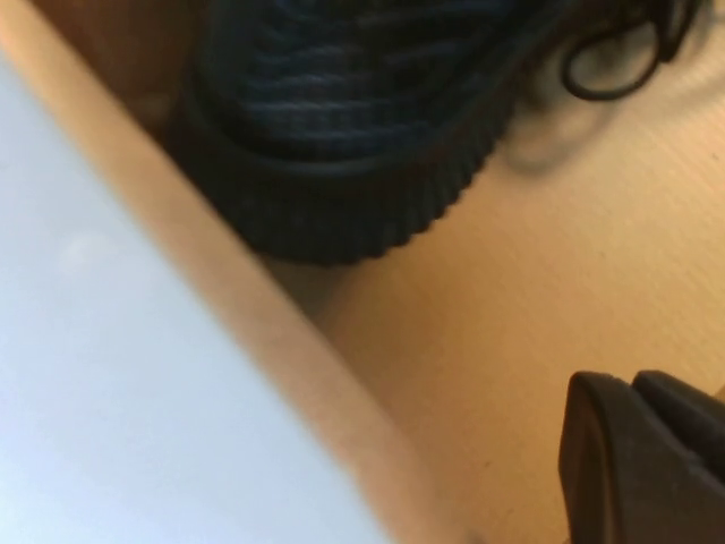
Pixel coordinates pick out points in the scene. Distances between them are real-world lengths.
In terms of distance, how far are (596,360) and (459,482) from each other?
2.44 inches

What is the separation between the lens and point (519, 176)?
25.4cm

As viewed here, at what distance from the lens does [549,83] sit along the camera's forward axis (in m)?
0.26

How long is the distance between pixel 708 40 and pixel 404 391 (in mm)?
176

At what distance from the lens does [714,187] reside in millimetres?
249

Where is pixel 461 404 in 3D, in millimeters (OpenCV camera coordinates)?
(35, 40, 233)

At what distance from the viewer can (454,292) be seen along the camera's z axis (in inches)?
9.56

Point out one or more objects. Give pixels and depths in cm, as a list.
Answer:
- box floor (543, 285): 24.2 cm

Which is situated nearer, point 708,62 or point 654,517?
point 654,517

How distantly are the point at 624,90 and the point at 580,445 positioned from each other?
0.641 feet

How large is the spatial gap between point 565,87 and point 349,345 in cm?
12.7

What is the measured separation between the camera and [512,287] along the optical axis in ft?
0.80

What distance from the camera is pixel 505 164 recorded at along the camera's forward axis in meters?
0.26

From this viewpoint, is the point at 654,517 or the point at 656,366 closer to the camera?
the point at 654,517

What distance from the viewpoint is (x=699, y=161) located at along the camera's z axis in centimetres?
25.2

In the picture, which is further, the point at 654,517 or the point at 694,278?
the point at 694,278

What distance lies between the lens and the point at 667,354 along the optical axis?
0.23 meters

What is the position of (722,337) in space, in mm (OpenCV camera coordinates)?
(123, 17, 235)
